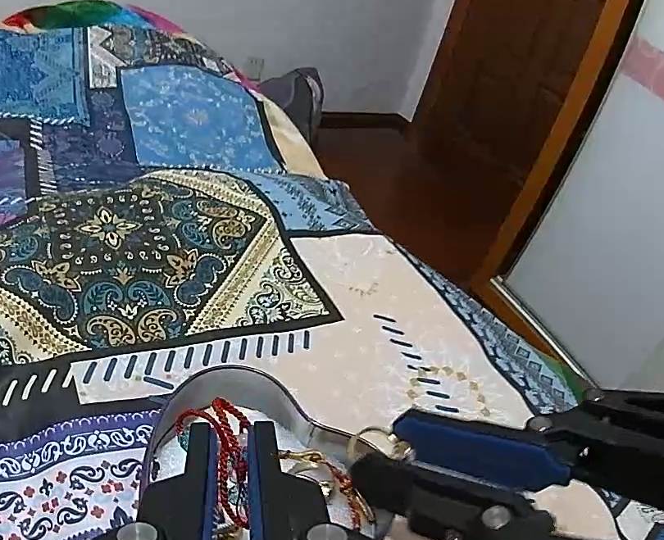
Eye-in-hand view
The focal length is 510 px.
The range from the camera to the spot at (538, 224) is 1.24 m.
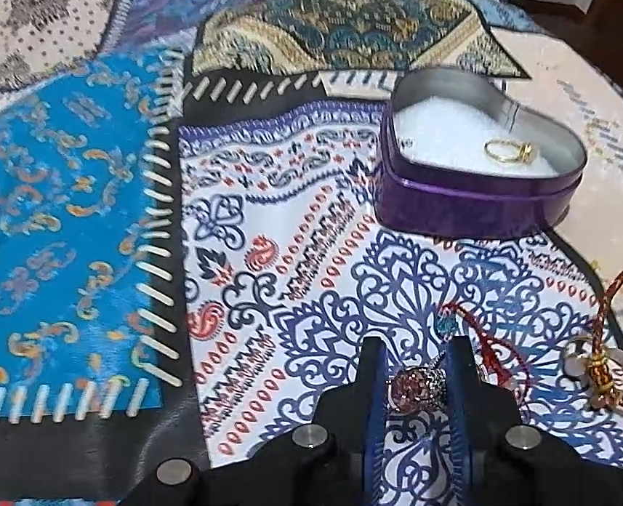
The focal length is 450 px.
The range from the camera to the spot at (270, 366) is 0.16 m.
